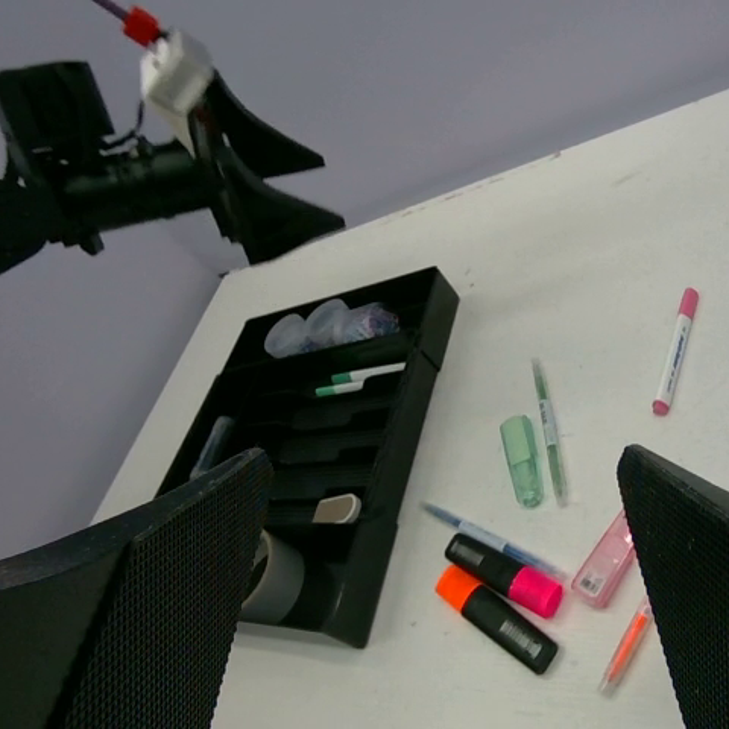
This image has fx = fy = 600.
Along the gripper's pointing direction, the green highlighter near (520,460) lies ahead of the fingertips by 18.0 cm.
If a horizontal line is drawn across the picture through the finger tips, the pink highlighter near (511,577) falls below it.
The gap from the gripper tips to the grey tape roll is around 43.6 cm.
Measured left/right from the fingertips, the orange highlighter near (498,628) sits 3.6 cm to the right.
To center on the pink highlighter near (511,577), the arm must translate right.
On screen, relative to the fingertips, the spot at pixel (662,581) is lower.
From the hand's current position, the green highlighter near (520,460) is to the right.
